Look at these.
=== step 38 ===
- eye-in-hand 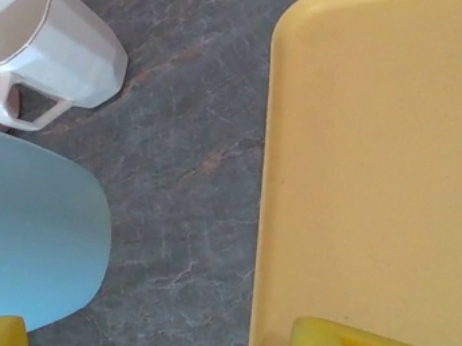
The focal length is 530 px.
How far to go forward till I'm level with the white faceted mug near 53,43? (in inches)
11.7 in.
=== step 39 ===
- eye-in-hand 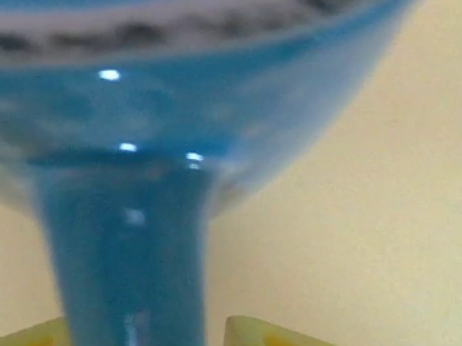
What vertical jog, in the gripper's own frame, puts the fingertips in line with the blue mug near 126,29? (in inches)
Up by 1.7 in.
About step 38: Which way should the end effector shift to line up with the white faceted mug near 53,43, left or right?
Left.
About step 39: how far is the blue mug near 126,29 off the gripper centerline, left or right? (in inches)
Left by 0.3 in.
